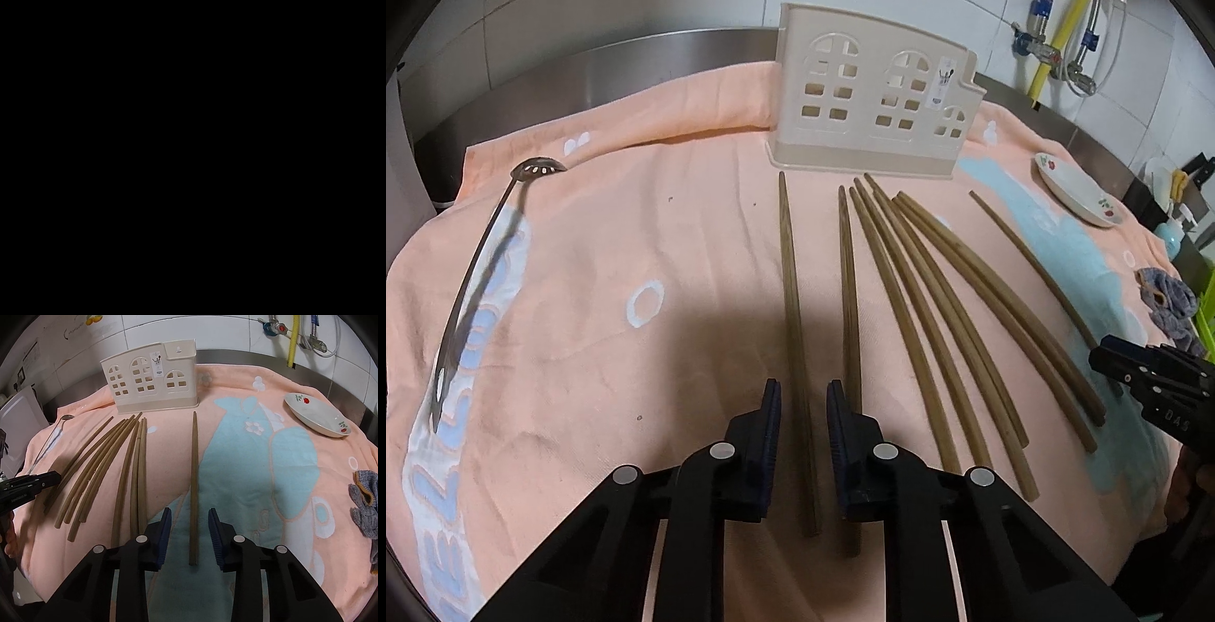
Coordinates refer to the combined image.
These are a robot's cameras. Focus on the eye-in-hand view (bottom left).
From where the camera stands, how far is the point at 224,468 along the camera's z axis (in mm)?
164

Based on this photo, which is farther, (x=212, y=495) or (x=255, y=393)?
(x=255, y=393)

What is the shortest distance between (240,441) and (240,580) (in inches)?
7.08

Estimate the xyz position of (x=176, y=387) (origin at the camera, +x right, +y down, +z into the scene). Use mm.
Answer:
(-24, -164, 237)

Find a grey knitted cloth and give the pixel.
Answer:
(366, 504)

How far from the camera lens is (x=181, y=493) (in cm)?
15.0

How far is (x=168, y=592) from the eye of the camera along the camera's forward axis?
9.0cm

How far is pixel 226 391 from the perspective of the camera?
314 millimetres

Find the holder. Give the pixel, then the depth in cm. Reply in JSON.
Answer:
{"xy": [151, 381], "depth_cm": 22.6}

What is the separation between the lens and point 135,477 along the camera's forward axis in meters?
0.165

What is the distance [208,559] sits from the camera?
106 millimetres

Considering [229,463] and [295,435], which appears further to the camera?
[295,435]

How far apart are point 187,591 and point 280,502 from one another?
123 mm

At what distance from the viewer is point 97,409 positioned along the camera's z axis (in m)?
0.337

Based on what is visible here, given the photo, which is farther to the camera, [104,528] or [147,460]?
[147,460]

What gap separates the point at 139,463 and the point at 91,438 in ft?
0.526

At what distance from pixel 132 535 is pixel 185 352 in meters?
0.322

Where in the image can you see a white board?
(21, 421)

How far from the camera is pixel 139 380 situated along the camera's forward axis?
0.224 metres

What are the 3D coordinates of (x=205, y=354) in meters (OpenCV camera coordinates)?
(0.042, -0.300, 0.265)

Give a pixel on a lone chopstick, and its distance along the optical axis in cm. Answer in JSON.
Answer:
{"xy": [194, 468], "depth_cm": 16.7}

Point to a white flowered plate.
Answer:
(316, 416)
